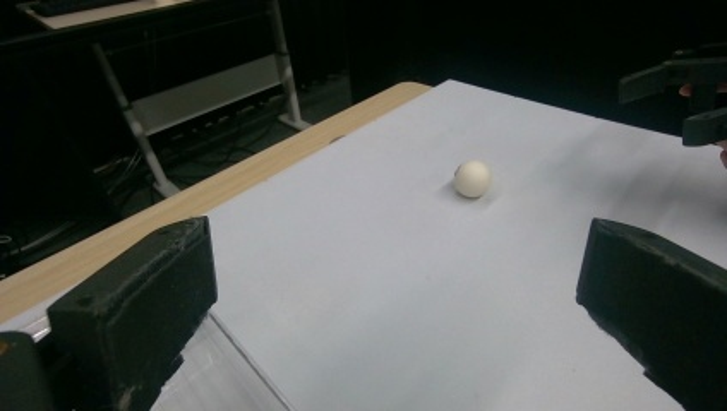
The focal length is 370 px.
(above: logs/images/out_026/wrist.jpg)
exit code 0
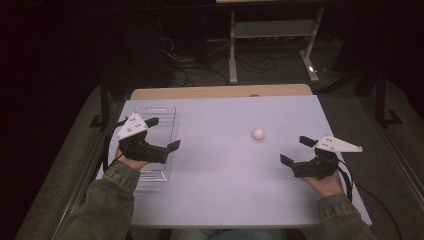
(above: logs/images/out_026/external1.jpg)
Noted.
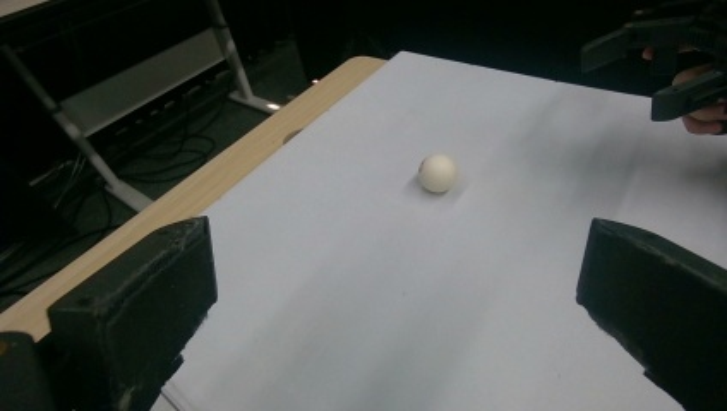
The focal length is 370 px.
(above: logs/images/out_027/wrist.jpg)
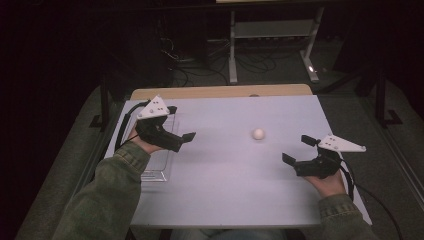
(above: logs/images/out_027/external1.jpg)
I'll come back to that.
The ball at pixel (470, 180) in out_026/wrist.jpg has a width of 3.9 centimeters.
